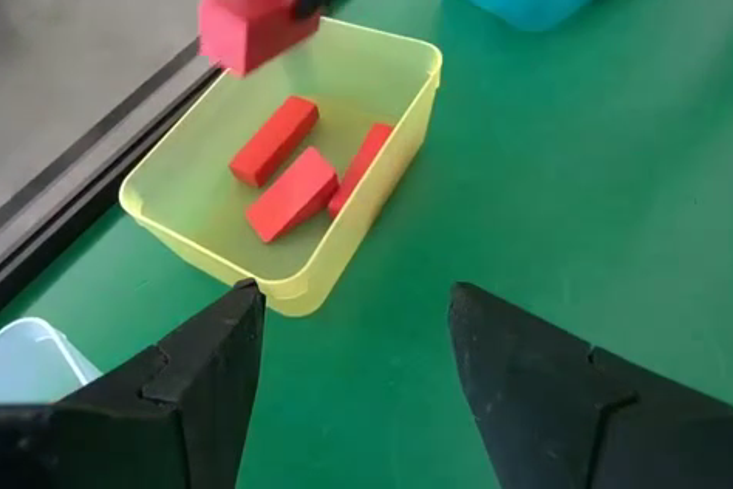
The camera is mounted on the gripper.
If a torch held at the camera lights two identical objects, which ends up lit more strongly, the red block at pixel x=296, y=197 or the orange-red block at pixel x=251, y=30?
The orange-red block.
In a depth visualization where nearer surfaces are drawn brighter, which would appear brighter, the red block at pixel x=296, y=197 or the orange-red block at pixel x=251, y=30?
The orange-red block.
